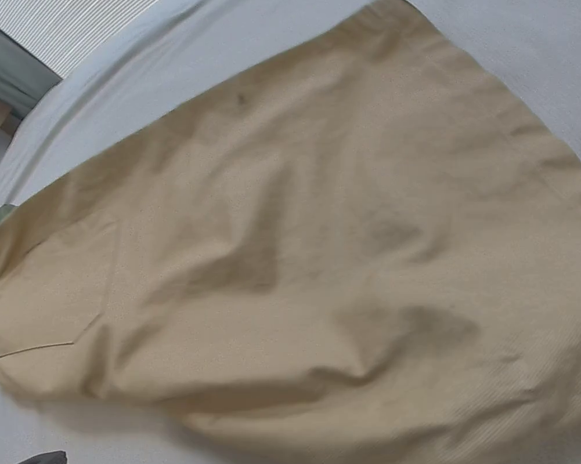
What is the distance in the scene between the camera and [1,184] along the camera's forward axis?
0.62m

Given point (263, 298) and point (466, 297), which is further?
point (263, 298)

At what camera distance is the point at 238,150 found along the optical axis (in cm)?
19.5

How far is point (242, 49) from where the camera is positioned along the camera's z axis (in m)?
0.30

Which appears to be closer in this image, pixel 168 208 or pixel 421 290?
pixel 421 290

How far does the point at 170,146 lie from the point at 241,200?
0.10 metres

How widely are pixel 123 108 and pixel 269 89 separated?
27.3 centimetres

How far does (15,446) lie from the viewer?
0.15m

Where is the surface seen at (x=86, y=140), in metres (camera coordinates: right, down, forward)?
(-0.289, -0.152, 0.383)

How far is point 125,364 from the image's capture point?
0.387ft

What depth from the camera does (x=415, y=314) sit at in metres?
0.12

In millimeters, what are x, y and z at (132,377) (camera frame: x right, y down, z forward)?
(-71, 65, 113)

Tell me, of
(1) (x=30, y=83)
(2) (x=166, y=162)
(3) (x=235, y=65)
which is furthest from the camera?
(1) (x=30, y=83)

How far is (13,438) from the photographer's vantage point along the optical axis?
15.2 centimetres

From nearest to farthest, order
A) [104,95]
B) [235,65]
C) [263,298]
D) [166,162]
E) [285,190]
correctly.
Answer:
[263,298], [285,190], [166,162], [235,65], [104,95]

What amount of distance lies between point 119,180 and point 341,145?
0.17 metres

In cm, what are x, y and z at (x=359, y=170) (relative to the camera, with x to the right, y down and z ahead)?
(3.6, -3.3, 16.5)

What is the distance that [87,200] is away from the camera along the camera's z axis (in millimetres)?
228

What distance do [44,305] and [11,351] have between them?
0.05 meters

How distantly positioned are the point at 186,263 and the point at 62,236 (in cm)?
17.1

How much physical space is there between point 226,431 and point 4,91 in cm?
154.9

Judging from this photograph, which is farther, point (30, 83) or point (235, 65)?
point (30, 83)

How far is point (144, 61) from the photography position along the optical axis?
44.4 cm
